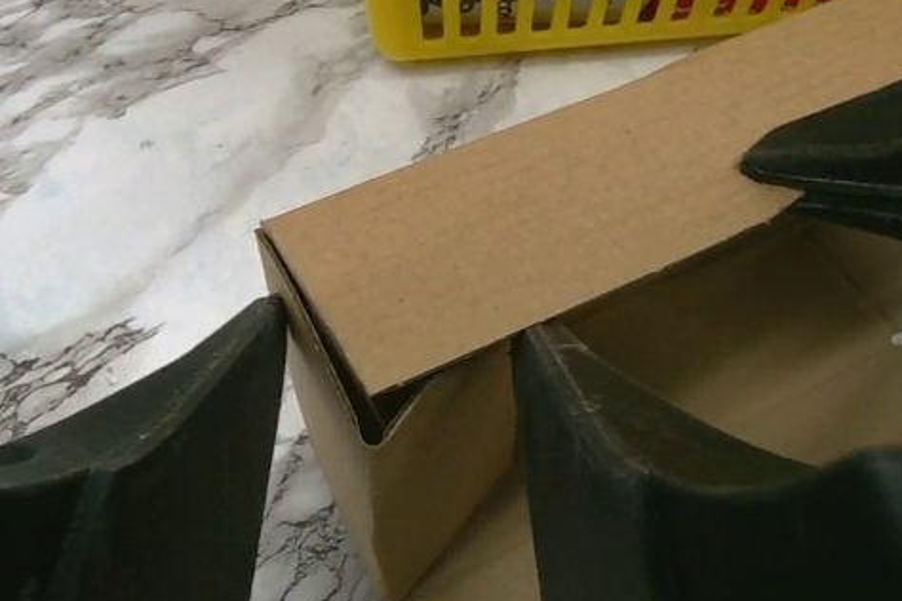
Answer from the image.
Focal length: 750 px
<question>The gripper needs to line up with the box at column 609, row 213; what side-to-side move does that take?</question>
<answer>42 millimeters to the right.</answer>
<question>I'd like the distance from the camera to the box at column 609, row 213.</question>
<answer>About 147 millimeters.</answer>
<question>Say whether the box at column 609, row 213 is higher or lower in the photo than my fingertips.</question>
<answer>Higher.</answer>
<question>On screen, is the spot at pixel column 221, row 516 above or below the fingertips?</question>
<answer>Below.</answer>
